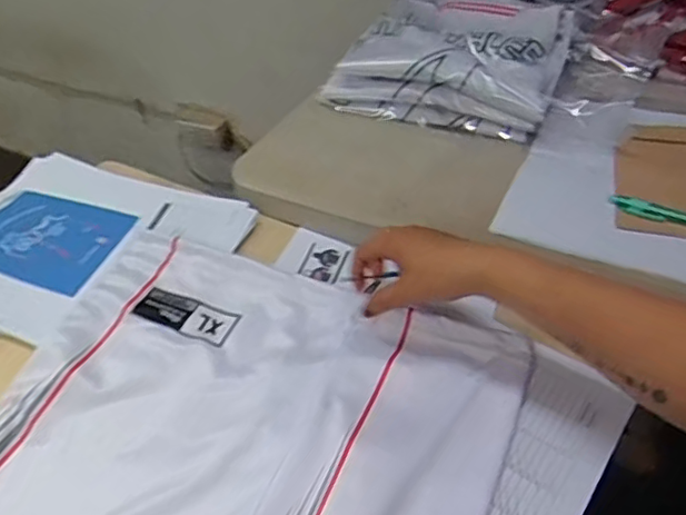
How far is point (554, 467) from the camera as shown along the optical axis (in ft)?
1.660

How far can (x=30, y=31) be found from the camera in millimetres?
1781

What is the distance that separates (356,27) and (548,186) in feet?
2.145

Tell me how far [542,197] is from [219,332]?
1.161ft

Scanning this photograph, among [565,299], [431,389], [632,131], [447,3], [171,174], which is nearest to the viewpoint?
[565,299]

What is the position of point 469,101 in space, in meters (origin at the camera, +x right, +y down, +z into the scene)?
(0.143, -0.175, 0.729)

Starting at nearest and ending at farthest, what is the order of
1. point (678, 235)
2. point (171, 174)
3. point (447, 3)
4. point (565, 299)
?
1. point (565, 299)
2. point (678, 235)
3. point (447, 3)
4. point (171, 174)

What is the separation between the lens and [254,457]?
513 millimetres

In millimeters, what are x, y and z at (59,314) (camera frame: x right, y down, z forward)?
(-260, 52, 606)

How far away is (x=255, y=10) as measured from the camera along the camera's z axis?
132.6 centimetres

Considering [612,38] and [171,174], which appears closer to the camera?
[612,38]

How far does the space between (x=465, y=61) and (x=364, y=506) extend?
0.494 metres

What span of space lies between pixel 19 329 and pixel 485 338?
1.368ft

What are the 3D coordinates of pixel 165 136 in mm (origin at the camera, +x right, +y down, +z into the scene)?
(-459, -313, 1697)

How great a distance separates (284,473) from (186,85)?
126.6 centimetres

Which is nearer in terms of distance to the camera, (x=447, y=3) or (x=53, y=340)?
(x=53, y=340)

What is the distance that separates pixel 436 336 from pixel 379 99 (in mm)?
334

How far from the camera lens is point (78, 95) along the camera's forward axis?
183.9 centimetres

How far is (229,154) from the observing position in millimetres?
1621

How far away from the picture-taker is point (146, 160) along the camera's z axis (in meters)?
1.779

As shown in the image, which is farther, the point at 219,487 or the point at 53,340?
the point at 53,340

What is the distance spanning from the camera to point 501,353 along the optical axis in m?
0.561

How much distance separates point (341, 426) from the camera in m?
0.512
